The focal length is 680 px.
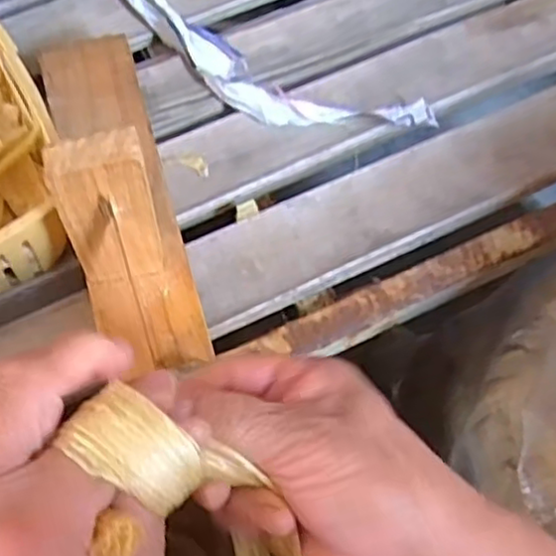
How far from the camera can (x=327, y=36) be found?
503 millimetres

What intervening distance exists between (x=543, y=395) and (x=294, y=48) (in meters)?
0.279

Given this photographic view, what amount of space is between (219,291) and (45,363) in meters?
0.223

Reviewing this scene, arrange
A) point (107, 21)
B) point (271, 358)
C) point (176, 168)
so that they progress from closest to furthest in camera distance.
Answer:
point (271, 358)
point (176, 168)
point (107, 21)

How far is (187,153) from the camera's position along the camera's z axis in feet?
1.452

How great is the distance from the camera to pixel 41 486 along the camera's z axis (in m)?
0.169

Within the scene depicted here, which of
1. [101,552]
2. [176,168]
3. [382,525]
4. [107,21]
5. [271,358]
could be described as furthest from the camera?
[107,21]

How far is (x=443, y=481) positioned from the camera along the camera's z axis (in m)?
0.235

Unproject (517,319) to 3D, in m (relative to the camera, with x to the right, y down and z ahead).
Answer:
(0.172, 0.033, 0.528)

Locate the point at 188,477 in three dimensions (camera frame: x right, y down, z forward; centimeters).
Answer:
(-2.7, 6.0, 19.6)

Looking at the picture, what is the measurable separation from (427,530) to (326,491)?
0.036 m

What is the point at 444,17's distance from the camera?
1.724ft

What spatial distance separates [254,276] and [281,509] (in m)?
0.204

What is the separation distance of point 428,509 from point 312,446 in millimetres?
45

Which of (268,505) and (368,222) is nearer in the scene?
(268,505)

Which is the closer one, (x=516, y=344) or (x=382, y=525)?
(x=382, y=525)

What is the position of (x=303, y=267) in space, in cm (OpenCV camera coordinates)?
(1.4, -0.5, 41.6)

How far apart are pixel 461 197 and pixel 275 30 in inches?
6.81

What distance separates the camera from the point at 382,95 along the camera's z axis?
18.83 inches

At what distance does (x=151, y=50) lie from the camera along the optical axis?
0.494 metres

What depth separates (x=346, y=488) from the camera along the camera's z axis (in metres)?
0.221

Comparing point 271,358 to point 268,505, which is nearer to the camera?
point 268,505

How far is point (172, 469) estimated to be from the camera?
7.53 inches
